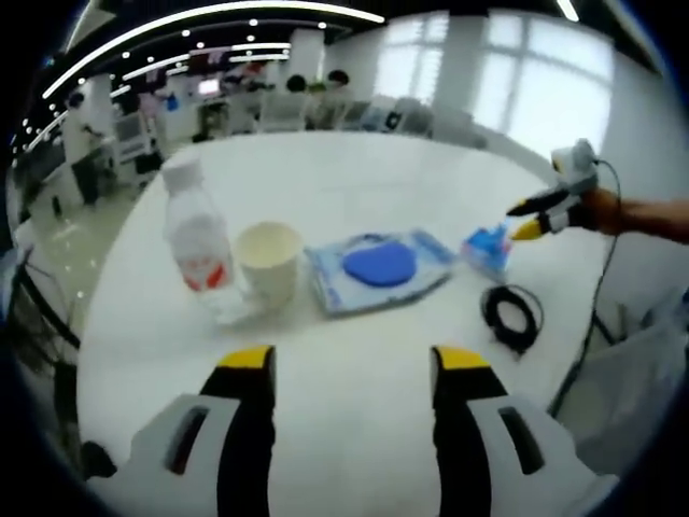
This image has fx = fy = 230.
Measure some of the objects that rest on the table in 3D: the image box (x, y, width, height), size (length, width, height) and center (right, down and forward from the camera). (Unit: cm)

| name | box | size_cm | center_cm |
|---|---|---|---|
| beige paper cup | [236, 222, 67, 87] | [6.2, 6.0, 8.0] | [-7.7, 1.5, 23.8] |

